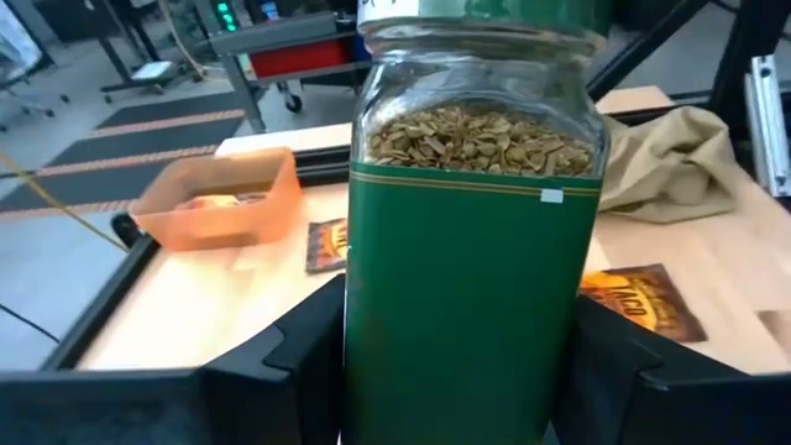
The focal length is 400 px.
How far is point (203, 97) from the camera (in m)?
3.442
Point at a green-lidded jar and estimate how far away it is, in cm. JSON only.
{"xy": [482, 144], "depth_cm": 6.3}
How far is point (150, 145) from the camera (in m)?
2.880
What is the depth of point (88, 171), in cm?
273.5
